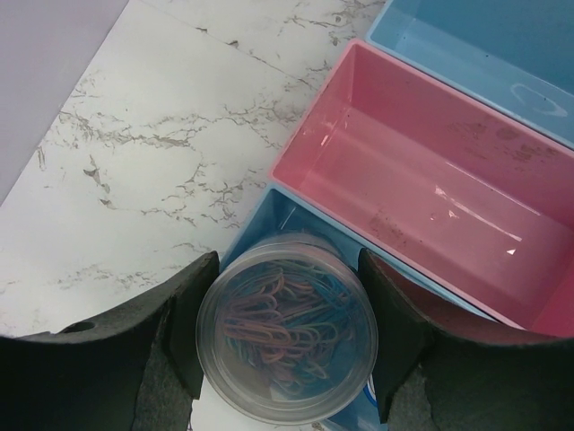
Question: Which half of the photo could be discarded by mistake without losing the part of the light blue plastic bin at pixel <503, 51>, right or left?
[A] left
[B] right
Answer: A

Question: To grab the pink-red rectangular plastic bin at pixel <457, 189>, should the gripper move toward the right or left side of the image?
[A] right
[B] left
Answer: A

